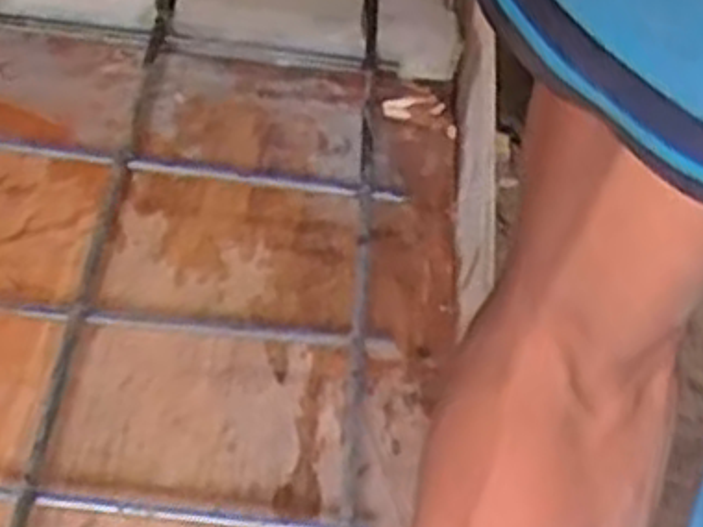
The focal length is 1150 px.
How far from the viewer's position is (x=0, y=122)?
719mm

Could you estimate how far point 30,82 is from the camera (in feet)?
2.479

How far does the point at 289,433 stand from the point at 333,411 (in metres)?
0.028

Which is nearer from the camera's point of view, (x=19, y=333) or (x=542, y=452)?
(x=542, y=452)

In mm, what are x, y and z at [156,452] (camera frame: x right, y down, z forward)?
(-99, 95, 579)

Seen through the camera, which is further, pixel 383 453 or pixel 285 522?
pixel 383 453

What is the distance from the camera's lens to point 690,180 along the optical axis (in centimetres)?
28.3

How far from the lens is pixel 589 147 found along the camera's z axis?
0.306 metres

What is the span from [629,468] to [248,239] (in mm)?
354

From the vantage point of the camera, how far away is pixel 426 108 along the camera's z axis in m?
0.778

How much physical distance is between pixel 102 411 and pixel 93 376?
0.024 meters

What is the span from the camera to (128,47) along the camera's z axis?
2.557ft

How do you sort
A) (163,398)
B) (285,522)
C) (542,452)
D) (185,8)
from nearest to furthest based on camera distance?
(542,452) < (285,522) < (163,398) < (185,8)

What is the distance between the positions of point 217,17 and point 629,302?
20.20 inches

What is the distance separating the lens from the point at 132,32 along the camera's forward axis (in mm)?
781

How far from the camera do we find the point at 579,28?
276mm

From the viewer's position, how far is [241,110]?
754 millimetres

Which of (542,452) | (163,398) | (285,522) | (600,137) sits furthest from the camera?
(163,398)

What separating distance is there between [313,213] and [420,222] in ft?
0.216

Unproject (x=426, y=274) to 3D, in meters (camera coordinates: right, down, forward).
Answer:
(0.043, 0.006, 0.671)

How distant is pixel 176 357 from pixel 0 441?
0.328ft

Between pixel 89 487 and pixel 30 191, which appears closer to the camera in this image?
pixel 89 487

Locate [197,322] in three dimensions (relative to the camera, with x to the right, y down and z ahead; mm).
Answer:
(-82, 32, 611)
